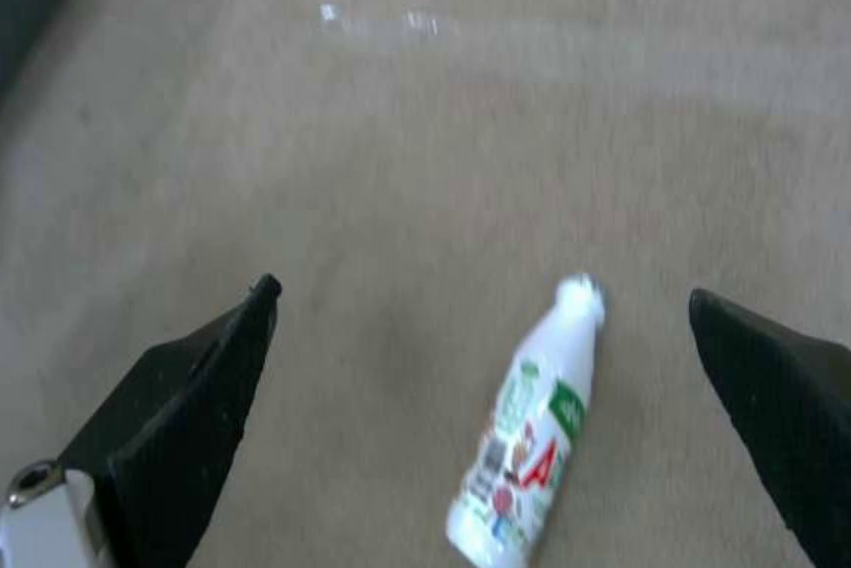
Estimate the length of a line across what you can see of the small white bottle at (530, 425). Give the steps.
True size ≈ 4.6 cm
Opposite edges: (492, 410), (575, 443)
Size in the image = √((575 - 492)² + (443 - 410)²) = 89 px
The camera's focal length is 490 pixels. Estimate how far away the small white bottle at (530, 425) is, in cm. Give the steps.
Distance from the camera = focal length × true size / size in the image = 490 × 4.6 / 89 = 25.3 cm
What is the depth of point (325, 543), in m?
0.297
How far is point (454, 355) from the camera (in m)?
0.315
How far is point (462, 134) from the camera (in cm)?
36.7
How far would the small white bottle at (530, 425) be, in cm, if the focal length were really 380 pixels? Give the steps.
Distance from the camera = focal length × true size / size in the image = 380 × 4.6 / 89 = 19.6 cm
